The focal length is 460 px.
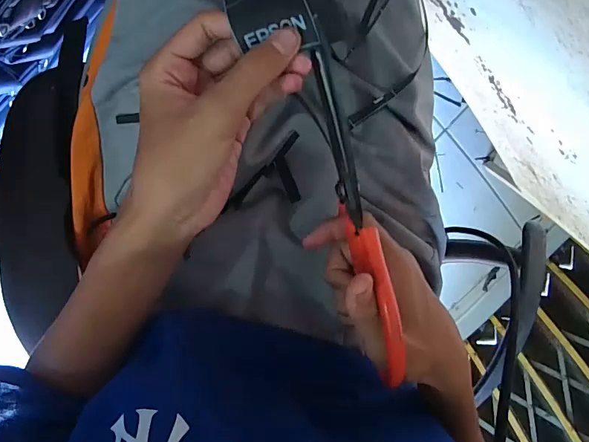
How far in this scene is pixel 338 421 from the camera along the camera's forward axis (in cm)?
25.9

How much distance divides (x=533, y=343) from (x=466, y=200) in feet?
1.381

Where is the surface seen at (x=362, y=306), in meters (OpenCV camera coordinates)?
(0.035, 0.043, 0.228)

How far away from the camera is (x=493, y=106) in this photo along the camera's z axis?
0.654 m

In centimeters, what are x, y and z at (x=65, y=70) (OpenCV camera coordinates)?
(-21.5, -15.0, 38.4)

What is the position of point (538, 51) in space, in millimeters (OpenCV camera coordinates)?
(249, -173, 390)

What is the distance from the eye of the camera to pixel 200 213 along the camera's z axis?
240mm

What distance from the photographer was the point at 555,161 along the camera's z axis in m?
0.567

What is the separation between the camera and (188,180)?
21.9cm

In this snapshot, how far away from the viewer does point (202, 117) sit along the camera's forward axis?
0.211m

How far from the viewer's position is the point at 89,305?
25.0 centimetres

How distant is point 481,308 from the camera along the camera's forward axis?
46.08 inches

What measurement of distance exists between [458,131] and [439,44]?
345 mm

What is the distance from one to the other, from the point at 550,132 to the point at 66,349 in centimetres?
58.1

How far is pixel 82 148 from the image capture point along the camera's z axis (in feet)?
1.102
